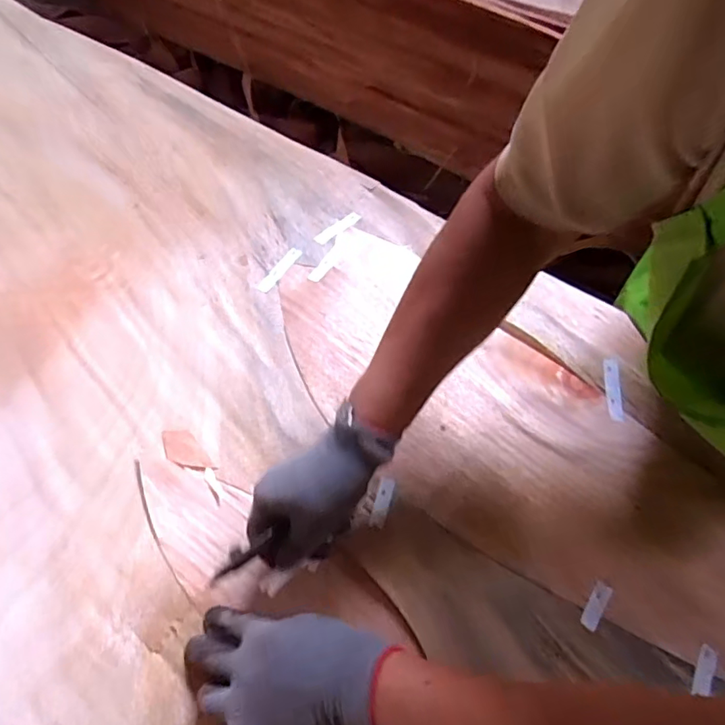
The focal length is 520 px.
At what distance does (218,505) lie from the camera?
0.475 metres

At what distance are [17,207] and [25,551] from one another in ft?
1.351

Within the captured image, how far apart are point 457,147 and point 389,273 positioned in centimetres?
79.7

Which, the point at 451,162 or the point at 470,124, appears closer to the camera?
the point at 470,124

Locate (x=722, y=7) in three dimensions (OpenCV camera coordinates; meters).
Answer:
(0.137, -0.135, 0.196)

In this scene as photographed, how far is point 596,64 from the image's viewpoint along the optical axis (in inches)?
9.54

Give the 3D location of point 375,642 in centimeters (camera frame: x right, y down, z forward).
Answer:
(0.9, 19.9, 36.7)

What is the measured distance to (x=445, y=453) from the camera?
0.488 metres

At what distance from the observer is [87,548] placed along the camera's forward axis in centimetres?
46.2

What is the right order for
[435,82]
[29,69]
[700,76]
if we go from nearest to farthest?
1. [700,76]
2. [29,69]
3. [435,82]

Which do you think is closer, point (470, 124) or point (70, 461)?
point (70, 461)

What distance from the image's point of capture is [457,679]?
1.031 feet

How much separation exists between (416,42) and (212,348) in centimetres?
83.2

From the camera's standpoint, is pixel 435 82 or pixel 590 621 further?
pixel 435 82

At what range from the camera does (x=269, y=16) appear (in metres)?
1.282

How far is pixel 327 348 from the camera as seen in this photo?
0.531 metres

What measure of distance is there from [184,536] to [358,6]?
1.055 meters

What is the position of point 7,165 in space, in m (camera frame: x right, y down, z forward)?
(-0.447, -0.248, 0.651)

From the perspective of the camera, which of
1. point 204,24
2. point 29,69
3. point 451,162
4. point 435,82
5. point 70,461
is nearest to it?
point 70,461

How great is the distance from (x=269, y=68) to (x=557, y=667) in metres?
1.540

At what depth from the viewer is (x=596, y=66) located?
243 millimetres

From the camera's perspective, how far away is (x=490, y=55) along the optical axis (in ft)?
3.202

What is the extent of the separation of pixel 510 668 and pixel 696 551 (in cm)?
19.3
